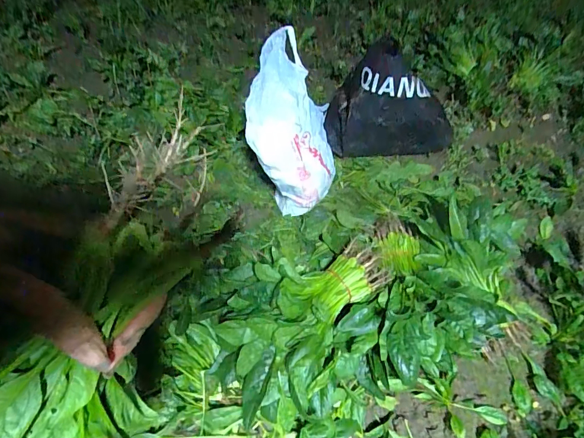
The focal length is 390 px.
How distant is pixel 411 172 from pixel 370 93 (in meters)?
0.250

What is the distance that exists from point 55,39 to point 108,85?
0.249 m

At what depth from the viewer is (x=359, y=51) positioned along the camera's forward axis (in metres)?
1.404

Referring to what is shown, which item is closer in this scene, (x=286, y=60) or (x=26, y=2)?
(x=286, y=60)

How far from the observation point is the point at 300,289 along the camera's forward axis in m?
0.630

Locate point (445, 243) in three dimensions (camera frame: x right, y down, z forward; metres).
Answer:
(0.292, 0.049, 0.738)

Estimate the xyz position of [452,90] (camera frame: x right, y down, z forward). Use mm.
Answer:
(473, -375, 1170)

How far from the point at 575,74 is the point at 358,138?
0.762 metres

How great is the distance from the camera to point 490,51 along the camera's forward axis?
129.3 cm

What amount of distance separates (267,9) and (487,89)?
85.1 cm

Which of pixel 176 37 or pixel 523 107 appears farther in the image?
pixel 176 37

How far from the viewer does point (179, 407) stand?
60.0cm

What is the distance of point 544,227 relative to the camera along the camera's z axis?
0.910 m

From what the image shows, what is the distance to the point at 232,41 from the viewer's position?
49.79 inches

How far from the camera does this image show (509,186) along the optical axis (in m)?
0.989

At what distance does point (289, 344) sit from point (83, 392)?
0.384 m

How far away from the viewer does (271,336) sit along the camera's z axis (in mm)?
578

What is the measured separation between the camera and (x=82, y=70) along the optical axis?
3.713 ft

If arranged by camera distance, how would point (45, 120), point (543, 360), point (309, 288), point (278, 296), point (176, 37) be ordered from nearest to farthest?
1. point (278, 296)
2. point (309, 288)
3. point (543, 360)
4. point (45, 120)
5. point (176, 37)

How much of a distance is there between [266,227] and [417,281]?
0.364m

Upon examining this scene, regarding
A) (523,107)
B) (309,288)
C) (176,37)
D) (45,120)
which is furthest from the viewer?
(176,37)

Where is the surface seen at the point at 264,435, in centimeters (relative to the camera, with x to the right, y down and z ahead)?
(-4.2, 33.9, 60.0)

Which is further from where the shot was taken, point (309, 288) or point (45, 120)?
point (45, 120)
